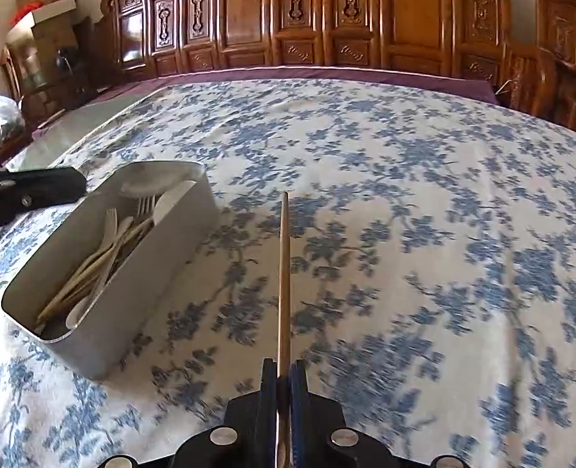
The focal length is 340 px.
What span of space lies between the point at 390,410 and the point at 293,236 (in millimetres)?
168

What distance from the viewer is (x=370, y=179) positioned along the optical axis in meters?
0.350

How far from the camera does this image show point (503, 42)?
0.871m

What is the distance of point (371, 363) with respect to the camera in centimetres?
19.6

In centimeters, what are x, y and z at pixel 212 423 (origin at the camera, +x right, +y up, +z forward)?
(-4.6, -11.2, 17.6)

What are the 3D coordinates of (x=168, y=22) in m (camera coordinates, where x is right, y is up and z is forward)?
(-0.580, 1.097, 1.381)

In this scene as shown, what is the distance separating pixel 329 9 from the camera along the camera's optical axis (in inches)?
43.37

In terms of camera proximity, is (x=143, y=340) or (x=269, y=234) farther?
(x=269, y=234)

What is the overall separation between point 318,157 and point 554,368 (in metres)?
0.323

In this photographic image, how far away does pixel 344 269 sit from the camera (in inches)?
10.19

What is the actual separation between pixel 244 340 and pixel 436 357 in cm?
13.0

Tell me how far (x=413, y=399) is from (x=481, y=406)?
46mm

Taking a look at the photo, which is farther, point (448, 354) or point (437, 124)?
point (437, 124)

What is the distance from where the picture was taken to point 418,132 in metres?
0.435

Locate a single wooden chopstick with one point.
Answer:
(283, 269)

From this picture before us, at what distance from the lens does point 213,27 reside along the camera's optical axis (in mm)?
1314

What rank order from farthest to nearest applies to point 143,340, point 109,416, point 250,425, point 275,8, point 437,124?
point 275,8 → point 437,124 → point 143,340 → point 109,416 → point 250,425

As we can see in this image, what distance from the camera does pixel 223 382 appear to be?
0.196 m
